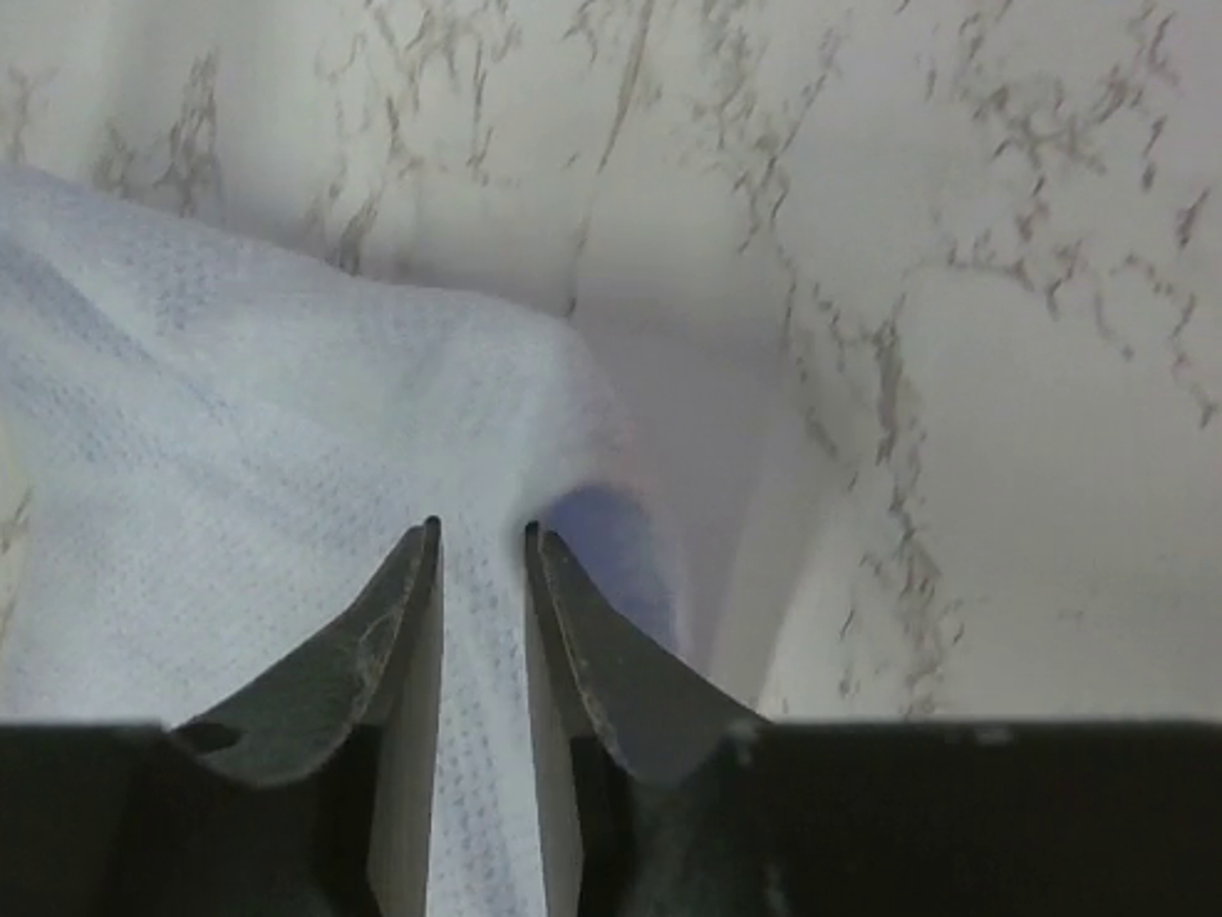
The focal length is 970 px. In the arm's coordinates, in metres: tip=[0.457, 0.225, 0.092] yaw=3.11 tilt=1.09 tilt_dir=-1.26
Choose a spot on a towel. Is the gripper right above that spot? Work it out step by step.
Towel: pixel (236, 415)
Going straight down, the gripper lands at: (657, 548)
Error right in the picture ~ -0.120 m
Error up in the picture ~ 0.036 m
Picture right, in the arm's axes = (cos(yaw), sin(yaw)) = (cos(3.11), sin(3.11)) = (-1.000, 0.032)
Picture up, in the arm's axes = (-sin(yaw), cos(yaw)) = (-0.032, -1.000)
Move = error right * picture right + error up * picture up = -0.120 * (-1.000, 0.032) + 0.036 * (-0.032, -1.000) = (0.119, -0.040) m
Goal = tip + move = (0.457, 0.225) + (0.119, -0.040) = (0.576, 0.185) m
Distance to move = sqrt(0.119**2 + (-0.040)**2) = 0.126 m
Lined up (within 0.02 m)? 0.126 >= 0.02, so no
